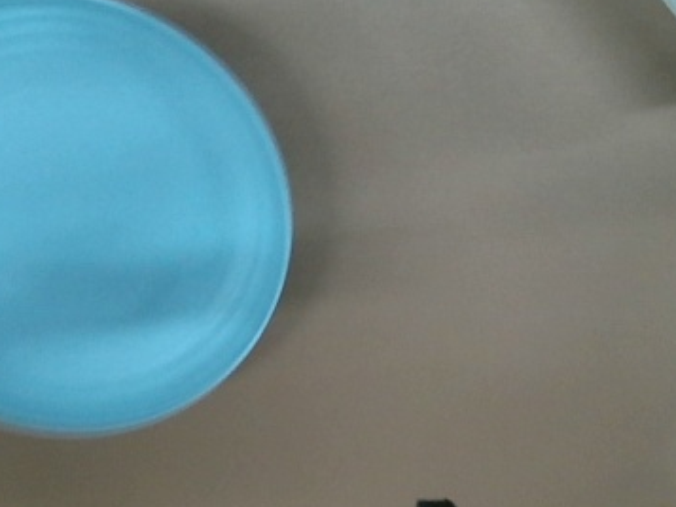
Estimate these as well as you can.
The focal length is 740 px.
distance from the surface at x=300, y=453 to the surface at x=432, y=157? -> 0.17 meters
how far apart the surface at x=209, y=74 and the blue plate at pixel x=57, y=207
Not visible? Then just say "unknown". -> 0.09 meters
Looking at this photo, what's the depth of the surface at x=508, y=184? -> 0.34 meters
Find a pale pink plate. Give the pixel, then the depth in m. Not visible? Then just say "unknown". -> unknown
